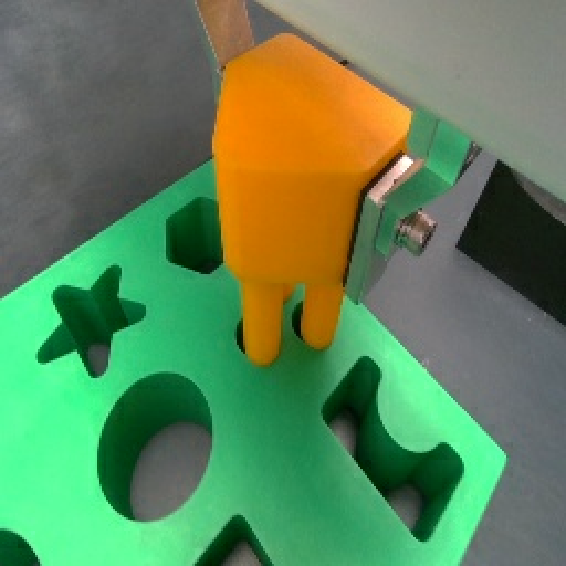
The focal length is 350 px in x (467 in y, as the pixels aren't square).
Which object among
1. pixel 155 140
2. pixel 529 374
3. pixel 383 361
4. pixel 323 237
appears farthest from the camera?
pixel 155 140

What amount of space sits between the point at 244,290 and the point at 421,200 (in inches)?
3.14

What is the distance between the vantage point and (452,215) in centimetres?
31.4

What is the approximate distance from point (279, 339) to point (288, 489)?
0.053m

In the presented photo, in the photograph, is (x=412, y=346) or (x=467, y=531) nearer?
(x=467, y=531)

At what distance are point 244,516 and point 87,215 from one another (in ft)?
0.707

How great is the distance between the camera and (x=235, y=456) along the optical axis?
16.0 cm

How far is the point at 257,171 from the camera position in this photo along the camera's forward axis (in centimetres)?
10.3

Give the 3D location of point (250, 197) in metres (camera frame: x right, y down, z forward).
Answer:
(-0.008, -0.020, 0.108)

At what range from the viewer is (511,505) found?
0.657ft

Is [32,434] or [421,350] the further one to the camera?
[421,350]

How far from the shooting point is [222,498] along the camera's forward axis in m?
0.151

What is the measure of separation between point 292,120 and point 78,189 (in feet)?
0.723

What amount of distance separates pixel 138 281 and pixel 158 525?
10.2 cm

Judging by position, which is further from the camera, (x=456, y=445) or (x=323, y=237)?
(x=456, y=445)

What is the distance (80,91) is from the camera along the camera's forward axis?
265 millimetres

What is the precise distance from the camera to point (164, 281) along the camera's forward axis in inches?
8.06

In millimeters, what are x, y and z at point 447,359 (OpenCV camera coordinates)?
(122, 39, 244)

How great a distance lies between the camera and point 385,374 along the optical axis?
7.17 inches

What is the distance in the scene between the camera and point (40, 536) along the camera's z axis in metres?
0.142

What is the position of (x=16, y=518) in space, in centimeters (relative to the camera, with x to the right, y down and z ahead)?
(-10.9, 7.3, 14.4)

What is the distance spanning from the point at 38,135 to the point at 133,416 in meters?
0.178

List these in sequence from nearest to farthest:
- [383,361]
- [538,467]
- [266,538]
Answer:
[266,538]
[383,361]
[538,467]
